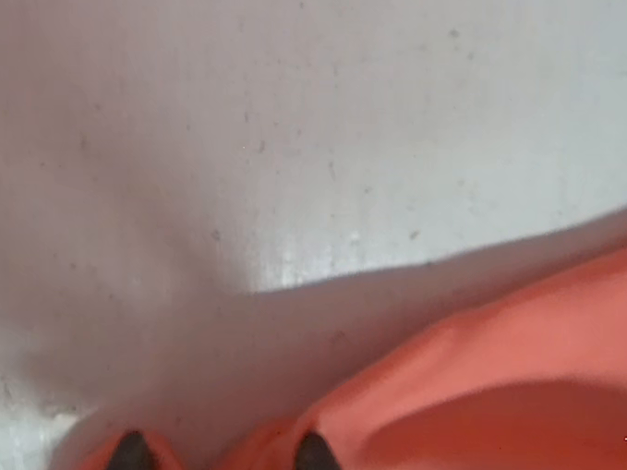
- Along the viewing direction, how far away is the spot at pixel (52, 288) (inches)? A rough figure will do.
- It's roughly 4 inches from the lens.
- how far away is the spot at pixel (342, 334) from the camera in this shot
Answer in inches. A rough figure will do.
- 4 inches or so.
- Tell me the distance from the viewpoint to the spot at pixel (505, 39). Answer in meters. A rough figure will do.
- Estimated at 0.10 meters.
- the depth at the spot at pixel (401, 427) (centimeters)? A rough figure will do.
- Depth: 12 centimeters.
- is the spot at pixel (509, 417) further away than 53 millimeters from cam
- Yes
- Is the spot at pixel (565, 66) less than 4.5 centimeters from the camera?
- No
